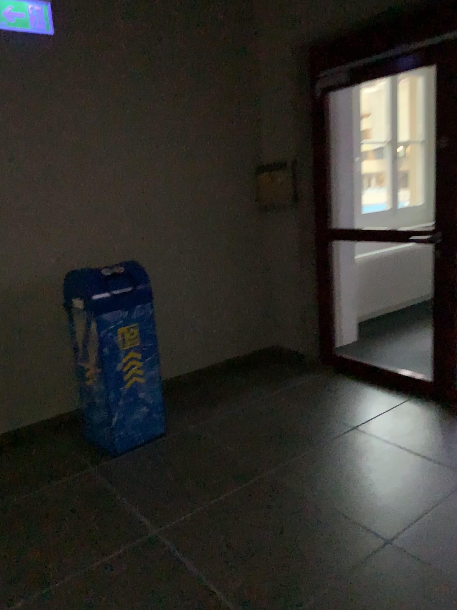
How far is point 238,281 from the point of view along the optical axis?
419 cm

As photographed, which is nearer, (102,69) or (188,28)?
(102,69)

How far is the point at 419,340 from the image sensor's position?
4.75 meters

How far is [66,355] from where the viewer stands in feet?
11.1

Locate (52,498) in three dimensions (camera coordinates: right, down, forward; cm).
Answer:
(-88, 100, 254)

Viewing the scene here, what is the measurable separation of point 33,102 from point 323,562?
290 cm

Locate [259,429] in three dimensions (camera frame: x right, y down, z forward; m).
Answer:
(0.20, 0.80, 3.10)

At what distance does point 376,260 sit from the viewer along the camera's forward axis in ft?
15.8

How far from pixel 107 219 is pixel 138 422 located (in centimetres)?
137

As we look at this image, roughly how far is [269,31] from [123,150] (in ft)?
4.81

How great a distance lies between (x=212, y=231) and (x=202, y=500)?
7.06 feet

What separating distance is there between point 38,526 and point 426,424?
2.17 m

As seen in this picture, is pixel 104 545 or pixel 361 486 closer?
pixel 104 545

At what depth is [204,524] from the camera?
2.25 m

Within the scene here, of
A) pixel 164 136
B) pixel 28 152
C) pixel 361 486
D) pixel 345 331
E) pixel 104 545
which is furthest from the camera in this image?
pixel 345 331

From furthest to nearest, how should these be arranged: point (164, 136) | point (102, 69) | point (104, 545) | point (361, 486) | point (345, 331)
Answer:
point (345, 331) → point (164, 136) → point (102, 69) → point (361, 486) → point (104, 545)

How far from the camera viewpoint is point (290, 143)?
13.2ft

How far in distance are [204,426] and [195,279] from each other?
122 cm

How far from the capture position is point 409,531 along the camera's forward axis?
2.09 metres

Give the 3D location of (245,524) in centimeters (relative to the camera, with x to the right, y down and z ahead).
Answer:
(8, 100, 223)

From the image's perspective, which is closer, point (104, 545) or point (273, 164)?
point (104, 545)

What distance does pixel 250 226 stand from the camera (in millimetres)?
4203

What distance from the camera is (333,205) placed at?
13.6 ft
